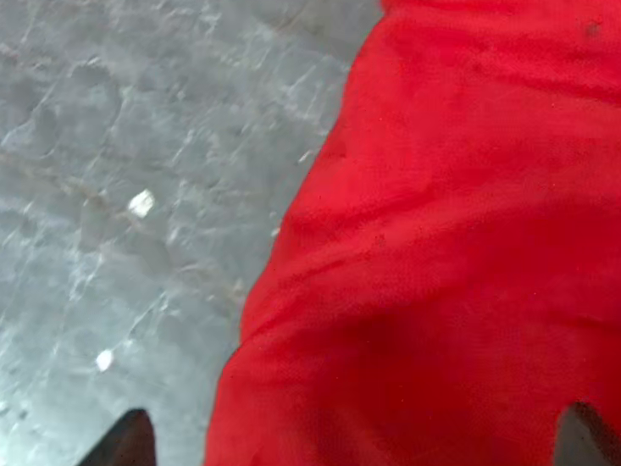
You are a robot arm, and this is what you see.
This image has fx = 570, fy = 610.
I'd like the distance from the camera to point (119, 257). 186mm
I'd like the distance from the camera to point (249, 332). 161mm
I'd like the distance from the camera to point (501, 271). 147mm
